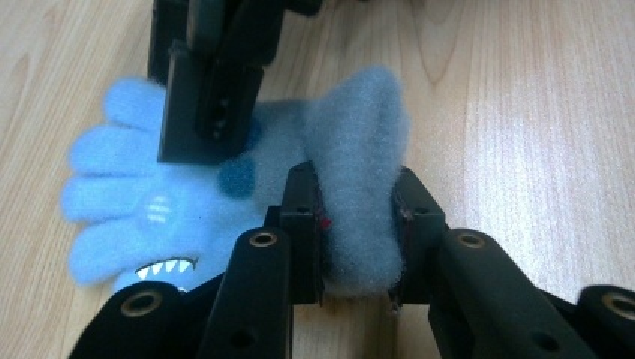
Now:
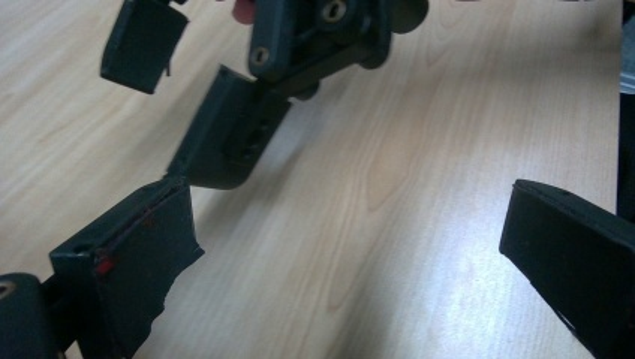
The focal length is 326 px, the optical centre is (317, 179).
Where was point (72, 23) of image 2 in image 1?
out of view
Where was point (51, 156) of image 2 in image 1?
out of view
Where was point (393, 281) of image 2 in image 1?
out of view
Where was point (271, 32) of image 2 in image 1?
moved
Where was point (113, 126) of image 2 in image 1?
out of view
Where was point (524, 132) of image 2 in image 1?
out of view
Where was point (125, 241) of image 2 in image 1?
on the gripper
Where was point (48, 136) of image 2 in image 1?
out of view
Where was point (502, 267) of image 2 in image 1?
out of view
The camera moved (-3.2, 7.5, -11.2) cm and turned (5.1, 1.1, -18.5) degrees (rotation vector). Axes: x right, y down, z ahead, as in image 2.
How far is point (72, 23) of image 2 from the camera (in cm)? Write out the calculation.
Same point in image 1: out of view, so can't triangulate
Depth by eye ≈ 28.5 cm
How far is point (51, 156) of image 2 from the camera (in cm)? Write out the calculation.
Same point in image 1: out of view, so can't triangulate
Depth by eye ≈ 21.5 cm
